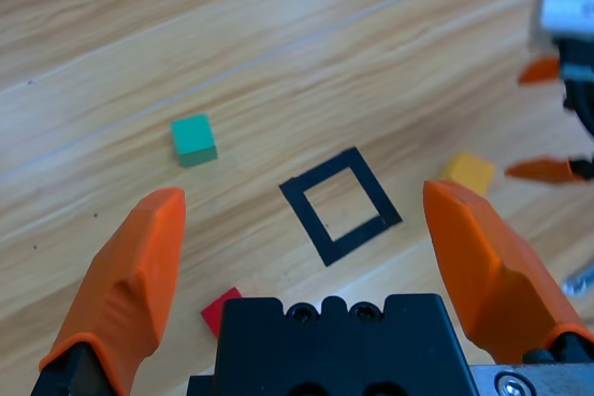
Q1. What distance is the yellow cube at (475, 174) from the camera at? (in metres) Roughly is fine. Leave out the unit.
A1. 0.45

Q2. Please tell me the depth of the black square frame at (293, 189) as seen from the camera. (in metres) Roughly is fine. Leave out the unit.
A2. 0.47

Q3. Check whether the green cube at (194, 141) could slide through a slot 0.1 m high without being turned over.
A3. Yes

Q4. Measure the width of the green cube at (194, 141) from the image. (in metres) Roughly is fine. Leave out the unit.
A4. 0.04

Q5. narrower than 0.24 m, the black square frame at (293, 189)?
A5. Yes

